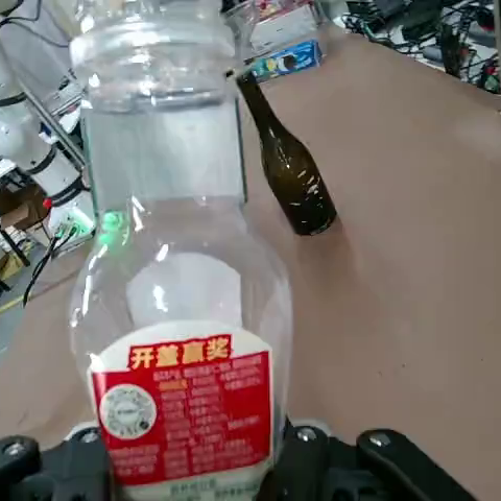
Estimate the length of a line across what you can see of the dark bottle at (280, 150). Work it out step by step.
Physical span ~ 29.4 cm
Opposite edges: (243, 75), (321, 231)
Span in pixels = sqrt((321 - 243)**2 + (231 - 75)**2) = 174 px
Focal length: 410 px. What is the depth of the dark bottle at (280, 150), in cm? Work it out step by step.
Distance from the camera = focal length * physical span / span in pixels = 410 * 29.4 / 174 = 69.3 cm
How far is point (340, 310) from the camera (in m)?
0.578
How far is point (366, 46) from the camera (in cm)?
121.3
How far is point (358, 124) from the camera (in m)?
0.917
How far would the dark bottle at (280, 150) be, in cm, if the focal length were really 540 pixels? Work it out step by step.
Distance from the camera = focal length * physical span / span in pixels = 540 * 29.4 / 174 = 91.2 cm
